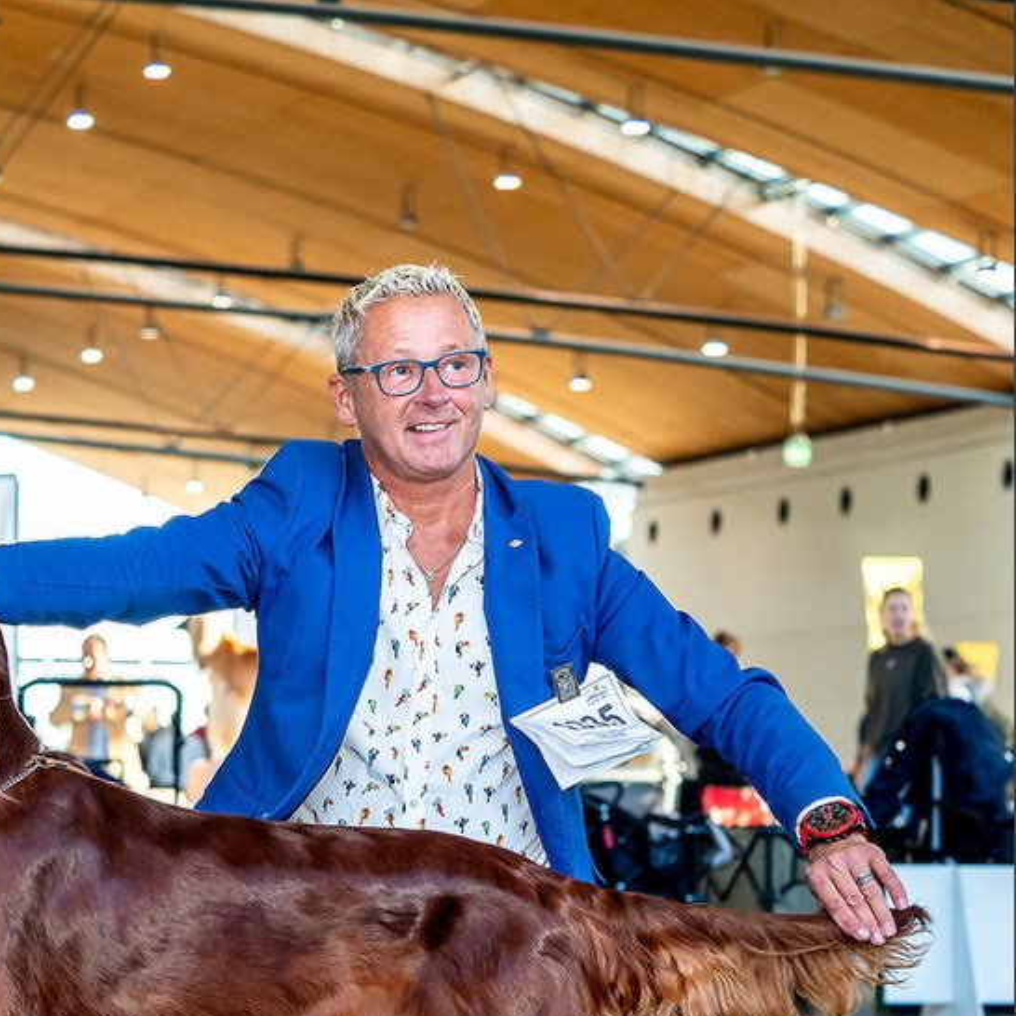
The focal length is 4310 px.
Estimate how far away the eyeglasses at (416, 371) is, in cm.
480.4
